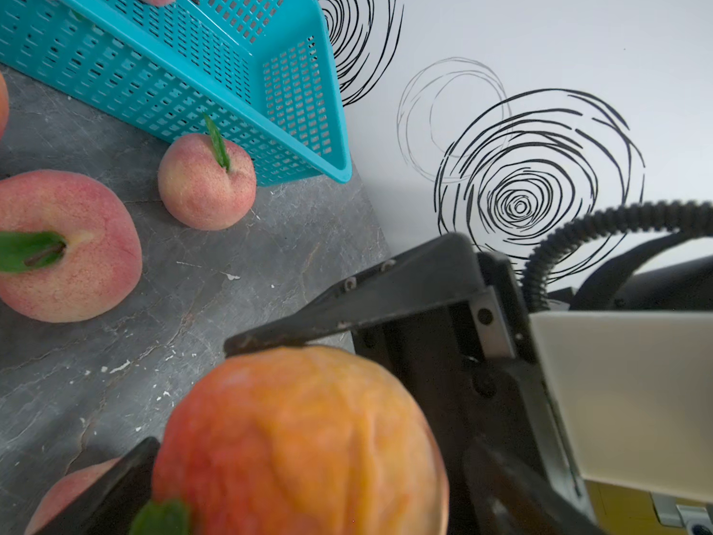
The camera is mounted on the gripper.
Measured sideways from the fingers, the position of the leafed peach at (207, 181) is 82 millimeters to the left.
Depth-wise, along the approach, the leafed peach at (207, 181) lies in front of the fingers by 184 millimeters.
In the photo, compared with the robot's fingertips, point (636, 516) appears lower.
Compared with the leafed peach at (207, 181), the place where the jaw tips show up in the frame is lower.
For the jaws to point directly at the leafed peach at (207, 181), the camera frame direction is up.
